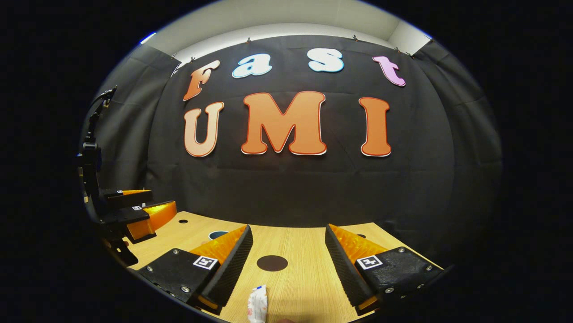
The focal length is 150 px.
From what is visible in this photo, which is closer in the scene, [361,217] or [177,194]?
[361,217]

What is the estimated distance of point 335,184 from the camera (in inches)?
22.30

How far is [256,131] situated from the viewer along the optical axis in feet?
1.933

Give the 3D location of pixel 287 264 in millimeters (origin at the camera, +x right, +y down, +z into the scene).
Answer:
(-1, 321, 325)

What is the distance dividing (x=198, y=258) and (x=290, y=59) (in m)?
0.853

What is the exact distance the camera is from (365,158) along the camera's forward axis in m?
0.536

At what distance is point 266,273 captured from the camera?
277 mm

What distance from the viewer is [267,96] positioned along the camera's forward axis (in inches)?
22.44

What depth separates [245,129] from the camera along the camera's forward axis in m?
0.597

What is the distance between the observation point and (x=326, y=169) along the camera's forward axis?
56.6 cm

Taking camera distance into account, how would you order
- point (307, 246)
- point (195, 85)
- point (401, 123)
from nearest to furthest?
point (307, 246) → point (401, 123) → point (195, 85)

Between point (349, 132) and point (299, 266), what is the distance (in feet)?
1.874

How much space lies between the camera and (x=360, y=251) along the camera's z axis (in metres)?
0.082

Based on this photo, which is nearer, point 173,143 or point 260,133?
point 260,133

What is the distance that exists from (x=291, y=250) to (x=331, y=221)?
256 mm

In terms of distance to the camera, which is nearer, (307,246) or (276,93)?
(307,246)

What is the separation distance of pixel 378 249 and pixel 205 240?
568 millimetres

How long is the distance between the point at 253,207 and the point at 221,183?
201 millimetres

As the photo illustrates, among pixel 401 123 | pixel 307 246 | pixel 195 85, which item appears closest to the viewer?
pixel 307 246

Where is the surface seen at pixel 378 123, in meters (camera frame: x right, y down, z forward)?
(0.395, -0.213, 0.508)

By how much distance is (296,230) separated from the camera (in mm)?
567

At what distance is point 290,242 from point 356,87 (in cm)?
79.2

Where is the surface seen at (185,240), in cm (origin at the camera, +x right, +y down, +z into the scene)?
(-38.3, 31.6, 36.4)
